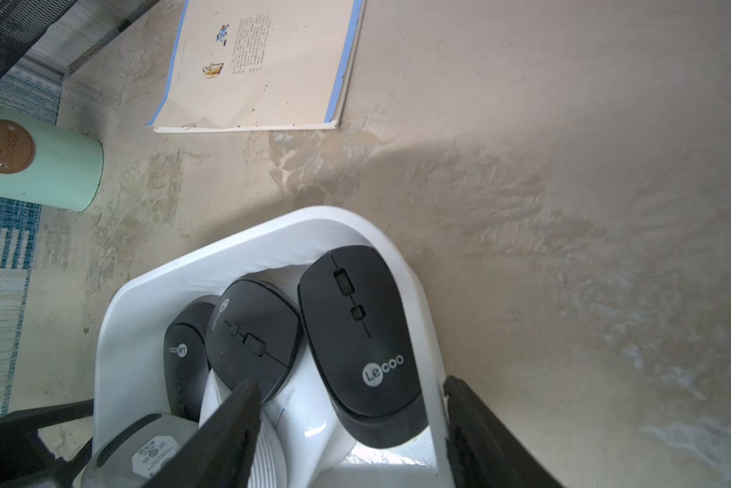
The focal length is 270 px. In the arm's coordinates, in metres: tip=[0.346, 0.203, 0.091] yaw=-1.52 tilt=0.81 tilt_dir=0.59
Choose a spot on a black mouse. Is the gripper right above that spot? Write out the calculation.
Black mouse: at (358, 338)
Spot straight below the gripper: (386, 378)
Gap right in the image ≈ -0.013 m
Gap up in the image ≈ 0.015 m
Image right, in the arm's axes = (cos(yaw), sin(yaw)) = (cos(-1.52), sin(-1.52)) = (0.051, -0.999)
Image up, in the arm's axes = (-sin(yaw), cos(yaw)) = (0.999, 0.051)
Move = gap right * image right + gap up * image up = -0.013 * (0.051, -0.999) + 0.015 * (0.999, 0.051) = (0.014, 0.014) m
New position = tip + move = (0.346, 0.203) + (0.014, 0.014) = (0.360, 0.217) m
Length of the move = sqrt(0.014^2 + 0.014^2) = 0.01980 m
Lined up (within 0.02 m)? 0.01980 < 0.02, so yes
